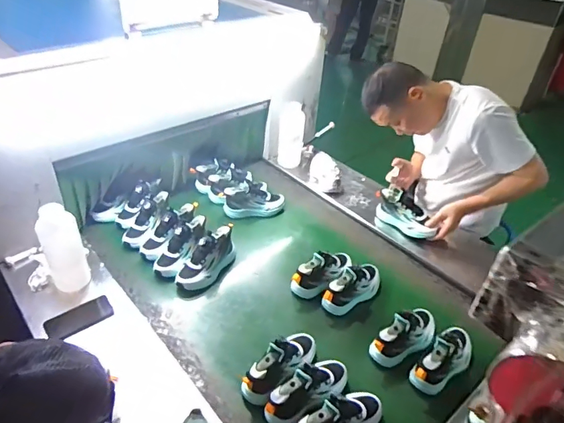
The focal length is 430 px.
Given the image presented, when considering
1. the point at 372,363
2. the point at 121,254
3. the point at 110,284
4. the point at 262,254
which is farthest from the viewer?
the point at 262,254

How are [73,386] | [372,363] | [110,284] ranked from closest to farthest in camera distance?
[73,386], [372,363], [110,284]

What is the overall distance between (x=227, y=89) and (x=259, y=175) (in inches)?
13.93

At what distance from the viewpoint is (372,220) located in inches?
59.53

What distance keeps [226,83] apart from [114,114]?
15.99 inches

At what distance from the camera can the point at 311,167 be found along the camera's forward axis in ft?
5.653

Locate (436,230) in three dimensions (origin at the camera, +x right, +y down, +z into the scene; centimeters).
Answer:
(49.7, 6.2, 139.8)

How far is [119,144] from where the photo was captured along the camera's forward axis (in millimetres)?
1323

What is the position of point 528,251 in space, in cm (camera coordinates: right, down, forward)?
(23.3, 3.8, 41.3)

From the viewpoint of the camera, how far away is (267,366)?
94.3 cm

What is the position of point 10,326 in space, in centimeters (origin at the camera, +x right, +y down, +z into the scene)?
(-99.9, 42.2, 152.9)

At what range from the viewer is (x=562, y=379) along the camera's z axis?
0.329 metres

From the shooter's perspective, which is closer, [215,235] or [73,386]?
[73,386]

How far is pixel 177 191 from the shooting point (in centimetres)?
153.4

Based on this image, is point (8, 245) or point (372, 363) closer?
point (372, 363)

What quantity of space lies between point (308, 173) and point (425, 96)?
1.741 ft

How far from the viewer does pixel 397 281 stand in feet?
4.241

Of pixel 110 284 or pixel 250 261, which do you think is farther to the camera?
pixel 250 261

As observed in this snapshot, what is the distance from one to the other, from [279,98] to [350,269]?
29.82 inches

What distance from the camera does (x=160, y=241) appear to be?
50.85 inches

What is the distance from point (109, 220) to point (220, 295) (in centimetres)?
46.5

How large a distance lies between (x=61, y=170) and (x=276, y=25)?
0.841m

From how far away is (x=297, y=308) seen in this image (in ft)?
3.953
